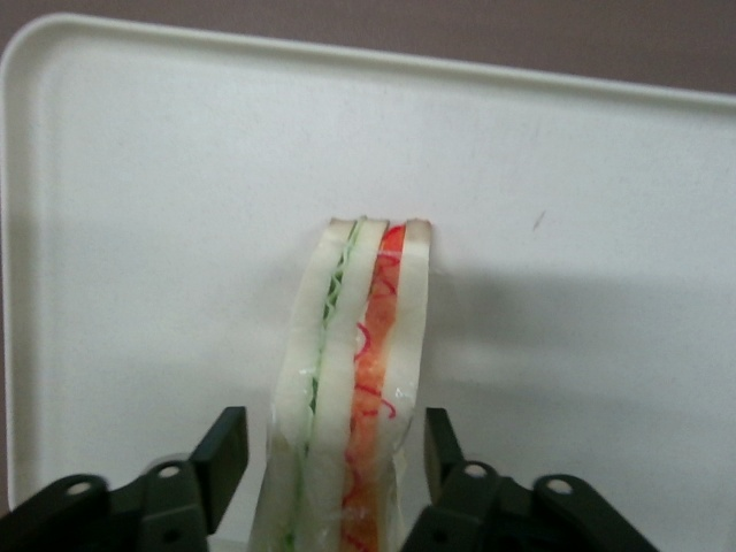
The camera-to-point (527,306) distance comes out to 20.5cm.
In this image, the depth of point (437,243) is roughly 20.3cm.
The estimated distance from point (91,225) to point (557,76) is 22.1cm.
